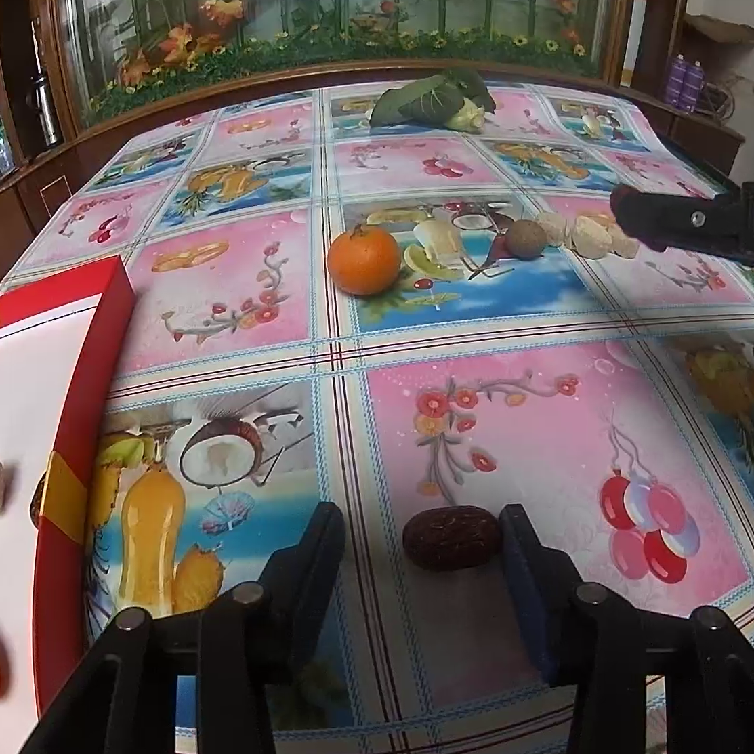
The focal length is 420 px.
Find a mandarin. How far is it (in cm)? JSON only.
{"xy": [363, 260], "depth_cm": 17.9}
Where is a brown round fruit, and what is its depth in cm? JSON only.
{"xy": [524, 240], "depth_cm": 21.1}
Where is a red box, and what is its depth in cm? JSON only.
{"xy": [87, 381], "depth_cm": 13.5}
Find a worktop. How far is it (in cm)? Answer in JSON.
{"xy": [494, 421], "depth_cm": 15.5}
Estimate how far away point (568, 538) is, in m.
0.127
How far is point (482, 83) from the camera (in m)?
0.353
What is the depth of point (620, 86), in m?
1.078
